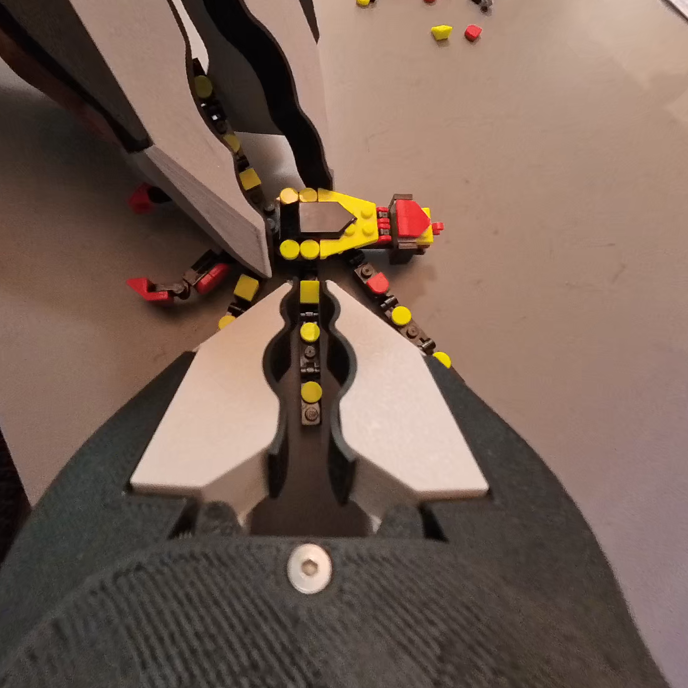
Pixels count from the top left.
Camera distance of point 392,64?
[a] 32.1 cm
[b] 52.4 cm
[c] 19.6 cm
c
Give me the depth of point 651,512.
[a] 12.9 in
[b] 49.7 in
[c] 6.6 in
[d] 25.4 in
c
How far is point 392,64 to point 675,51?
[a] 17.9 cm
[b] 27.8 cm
a
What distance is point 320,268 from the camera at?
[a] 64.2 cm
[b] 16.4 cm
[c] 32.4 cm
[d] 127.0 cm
b
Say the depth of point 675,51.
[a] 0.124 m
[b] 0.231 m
b
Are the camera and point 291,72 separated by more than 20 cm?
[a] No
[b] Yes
a
